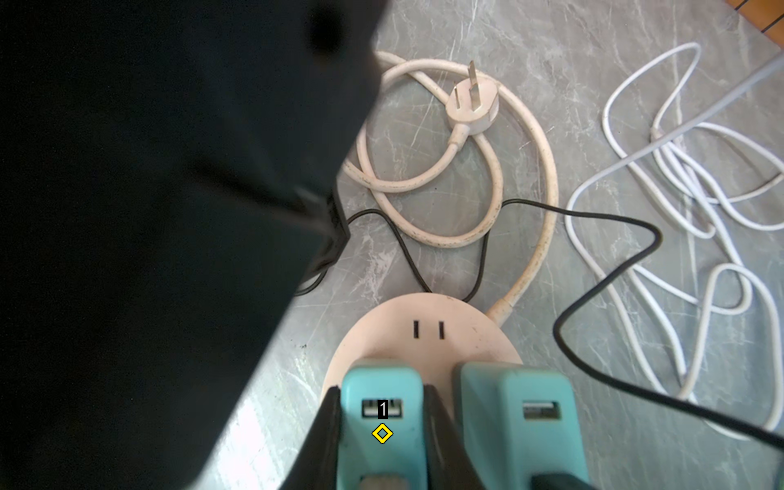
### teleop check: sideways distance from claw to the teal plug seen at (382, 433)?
It's 0.1 cm to the right.

